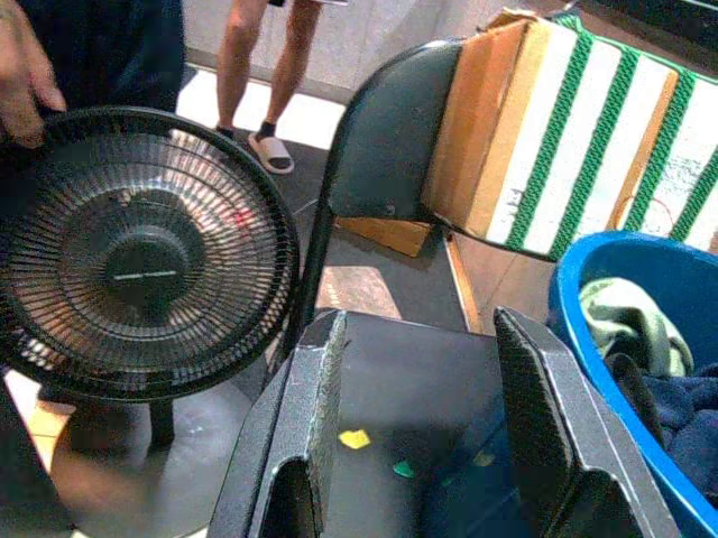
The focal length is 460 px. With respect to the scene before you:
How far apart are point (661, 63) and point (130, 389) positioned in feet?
2.034

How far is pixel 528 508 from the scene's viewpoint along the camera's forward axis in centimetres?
8.3

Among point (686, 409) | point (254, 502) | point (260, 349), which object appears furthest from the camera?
point (260, 349)

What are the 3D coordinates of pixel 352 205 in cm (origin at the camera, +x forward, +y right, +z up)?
(45.8, -1.5, 6.4)

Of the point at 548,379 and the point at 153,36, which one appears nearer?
the point at 548,379

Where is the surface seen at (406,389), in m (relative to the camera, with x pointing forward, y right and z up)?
(0.564, 0.048, -0.152)

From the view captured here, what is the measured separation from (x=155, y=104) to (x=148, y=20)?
95 millimetres

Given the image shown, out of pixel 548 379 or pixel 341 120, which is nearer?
pixel 548 379

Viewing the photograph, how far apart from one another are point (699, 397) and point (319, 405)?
0.336 m

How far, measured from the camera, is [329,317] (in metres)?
0.105

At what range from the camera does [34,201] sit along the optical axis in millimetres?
433

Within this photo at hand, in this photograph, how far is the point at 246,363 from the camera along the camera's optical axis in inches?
22.47

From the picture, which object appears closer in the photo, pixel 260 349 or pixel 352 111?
pixel 352 111

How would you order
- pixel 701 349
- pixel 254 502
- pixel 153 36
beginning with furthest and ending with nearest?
pixel 153 36 > pixel 701 349 > pixel 254 502

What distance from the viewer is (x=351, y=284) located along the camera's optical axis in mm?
1231

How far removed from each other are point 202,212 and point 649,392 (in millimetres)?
445

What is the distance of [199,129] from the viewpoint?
0.461 m

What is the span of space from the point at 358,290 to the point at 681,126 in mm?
917

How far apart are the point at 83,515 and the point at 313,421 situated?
838 millimetres

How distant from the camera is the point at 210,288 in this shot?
1.747 ft

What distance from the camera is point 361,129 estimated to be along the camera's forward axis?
43.5 cm

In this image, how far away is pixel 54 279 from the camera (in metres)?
0.466

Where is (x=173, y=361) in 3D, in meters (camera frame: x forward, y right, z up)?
(0.542, -0.236, -0.113)
